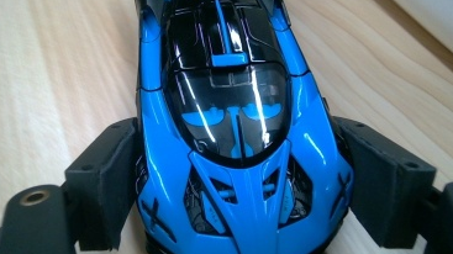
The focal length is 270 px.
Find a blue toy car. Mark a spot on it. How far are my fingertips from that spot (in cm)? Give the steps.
Where the fingertips would meet: at (231, 130), depth ≈ 11.2 cm
Blue toy car: at (245, 183), depth ≈ 6.9 cm
Forward = object depth - fingertip depth = 6.9 - 11.2 = -4.3 cm
Right of the fingertips ≈ 0.0 cm
Down from the fingertips ≈ 1.1 cm
Distance = √(forward² + right² + down²) = √((-4.3)² + 0.0² + 1.1²) = 4.4 cm
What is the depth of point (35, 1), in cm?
15.7
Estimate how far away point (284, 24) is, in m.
0.091
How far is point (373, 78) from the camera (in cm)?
12.6
